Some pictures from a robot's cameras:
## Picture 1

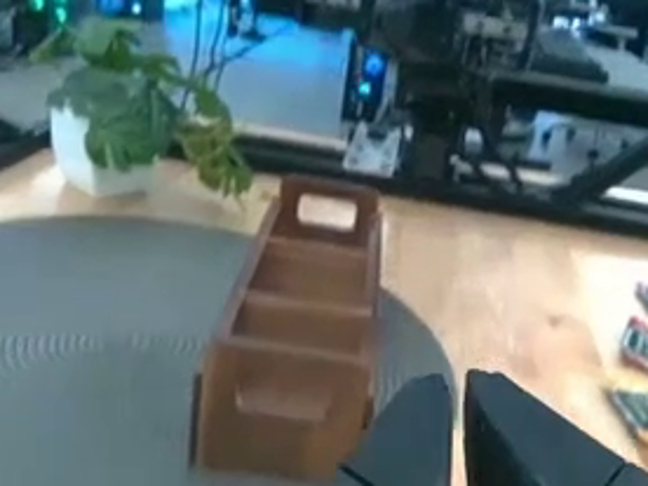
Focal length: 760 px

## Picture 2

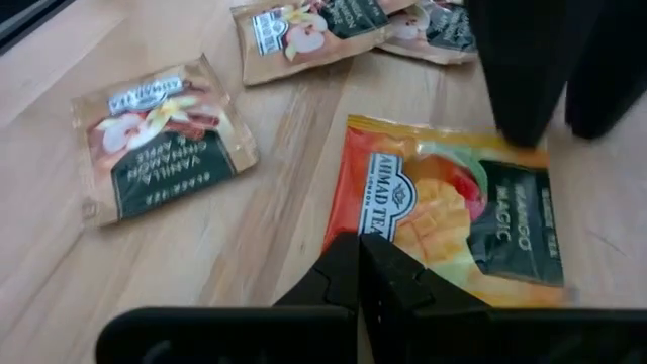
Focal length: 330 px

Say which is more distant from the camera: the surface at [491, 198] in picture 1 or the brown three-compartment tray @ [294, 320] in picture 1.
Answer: The surface at [491, 198] in picture 1.
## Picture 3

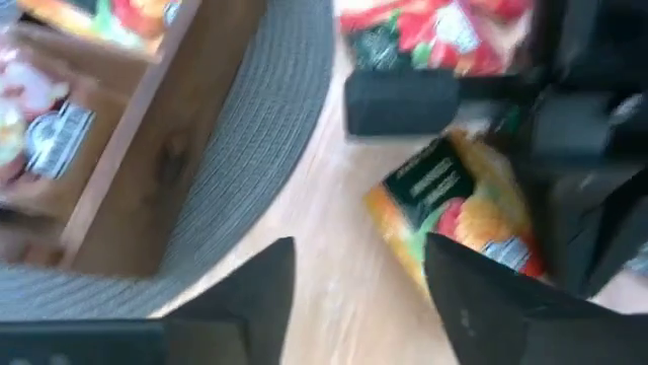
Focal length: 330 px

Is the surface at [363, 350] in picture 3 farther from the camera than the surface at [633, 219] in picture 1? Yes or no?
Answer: No.
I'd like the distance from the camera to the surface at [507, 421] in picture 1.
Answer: 8.5 centimeters.
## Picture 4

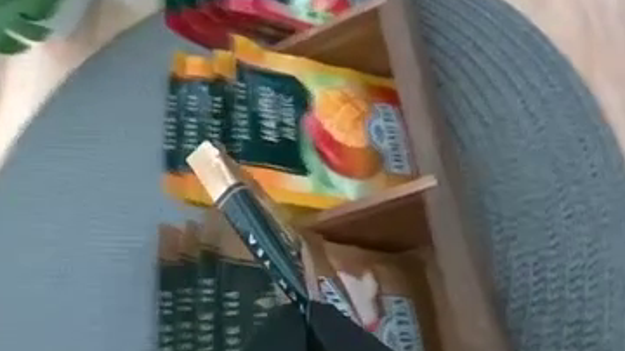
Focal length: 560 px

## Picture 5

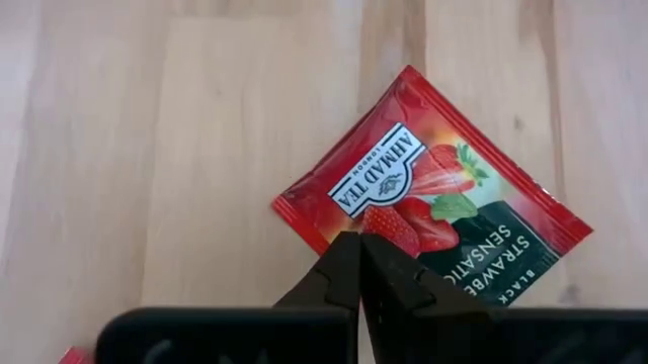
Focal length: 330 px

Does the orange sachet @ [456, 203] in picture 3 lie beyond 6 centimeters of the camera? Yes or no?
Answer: Yes.
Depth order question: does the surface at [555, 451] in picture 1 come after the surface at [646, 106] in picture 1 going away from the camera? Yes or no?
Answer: No.
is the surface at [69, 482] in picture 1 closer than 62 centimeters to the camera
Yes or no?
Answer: Yes.
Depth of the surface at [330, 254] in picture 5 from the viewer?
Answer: 8.5 centimeters.
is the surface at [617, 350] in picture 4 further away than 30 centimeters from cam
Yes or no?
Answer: No.
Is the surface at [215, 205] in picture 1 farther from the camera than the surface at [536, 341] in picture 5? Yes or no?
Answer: Yes.
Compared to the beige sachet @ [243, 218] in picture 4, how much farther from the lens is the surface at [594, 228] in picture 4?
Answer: 8.3 centimeters.
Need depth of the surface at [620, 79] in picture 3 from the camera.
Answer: 9.4 centimeters.
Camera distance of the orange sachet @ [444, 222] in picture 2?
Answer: 10.9 centimeters.
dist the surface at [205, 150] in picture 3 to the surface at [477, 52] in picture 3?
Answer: 15.4 centimeters.
